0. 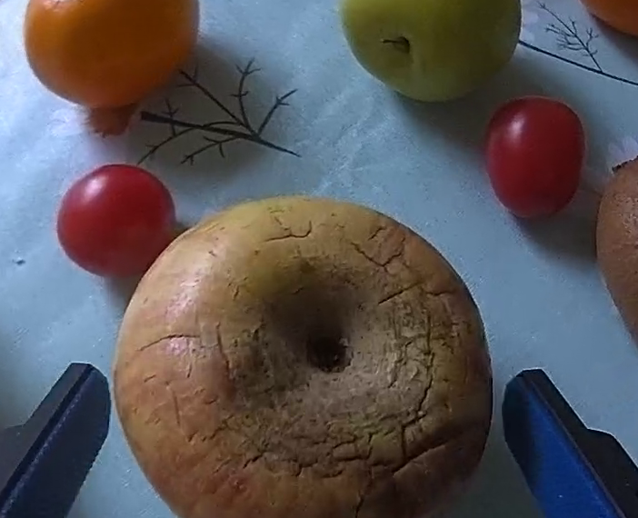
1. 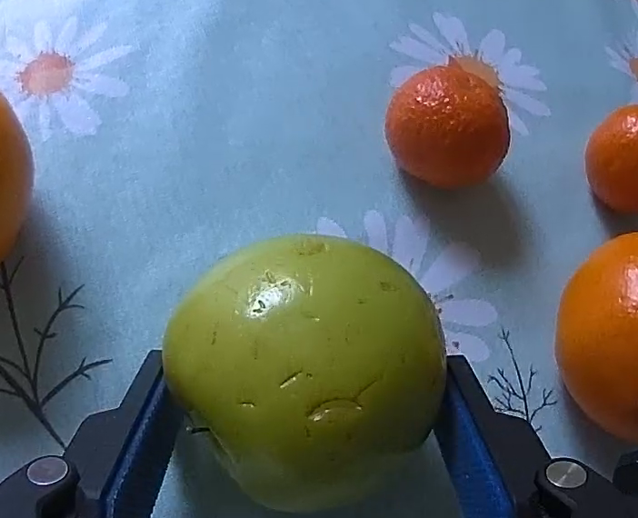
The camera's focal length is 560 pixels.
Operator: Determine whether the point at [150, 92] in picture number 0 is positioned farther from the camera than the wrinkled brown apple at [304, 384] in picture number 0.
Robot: yep
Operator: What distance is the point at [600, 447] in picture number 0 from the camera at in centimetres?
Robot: 8.1
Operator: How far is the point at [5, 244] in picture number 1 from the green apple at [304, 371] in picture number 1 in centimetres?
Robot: 8.2
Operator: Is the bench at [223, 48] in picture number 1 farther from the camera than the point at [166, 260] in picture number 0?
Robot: yep
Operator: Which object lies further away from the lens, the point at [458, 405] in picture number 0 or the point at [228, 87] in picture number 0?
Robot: point at [228, 87] in picture number 0
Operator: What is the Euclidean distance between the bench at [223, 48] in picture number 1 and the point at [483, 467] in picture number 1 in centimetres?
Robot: 15.0
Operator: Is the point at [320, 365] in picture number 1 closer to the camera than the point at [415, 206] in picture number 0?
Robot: yep
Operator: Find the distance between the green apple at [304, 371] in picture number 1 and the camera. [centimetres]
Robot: 8.7
